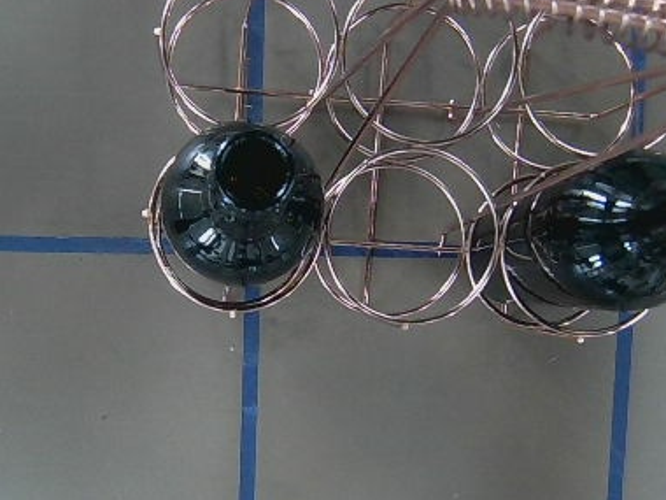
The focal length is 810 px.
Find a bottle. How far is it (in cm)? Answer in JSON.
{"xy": [240, 188], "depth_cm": 25.4}
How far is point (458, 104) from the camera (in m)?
0.50
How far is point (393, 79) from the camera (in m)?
0.50
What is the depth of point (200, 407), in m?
0.52
